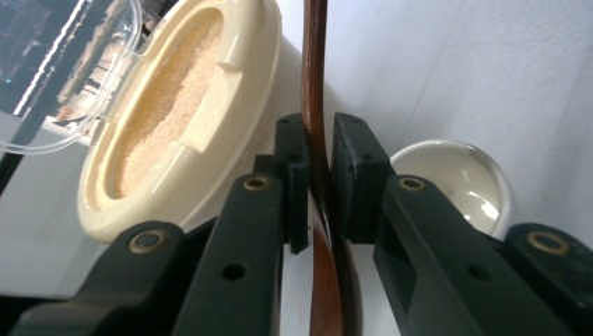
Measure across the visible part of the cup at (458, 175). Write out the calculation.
Real size ≈ 5.1 cm
Edge pixels: (413, 144), (510, 210)
Size in pixels = √((510 − 413)² + (210 − 144)²) = 117 px
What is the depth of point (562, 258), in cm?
5.8
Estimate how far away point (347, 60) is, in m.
0.316
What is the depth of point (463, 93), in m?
0.222
